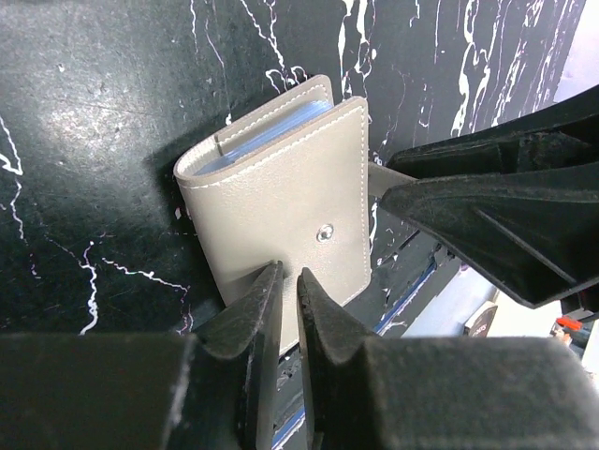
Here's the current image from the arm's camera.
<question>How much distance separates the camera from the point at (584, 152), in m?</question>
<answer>Close to 0.144 m.</answer>
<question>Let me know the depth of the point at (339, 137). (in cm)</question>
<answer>The camera is 12.7 cm from the point at (339, 137).</answer>
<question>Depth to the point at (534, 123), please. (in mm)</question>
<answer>Around 145 mm.</answer>
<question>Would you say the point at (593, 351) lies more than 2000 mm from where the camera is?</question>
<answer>yes</answer>
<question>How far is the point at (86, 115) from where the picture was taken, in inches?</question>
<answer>It's 3.6 in away.</answer>
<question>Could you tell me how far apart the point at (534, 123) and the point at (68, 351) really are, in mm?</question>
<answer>Roughly 171 mm.</answer>
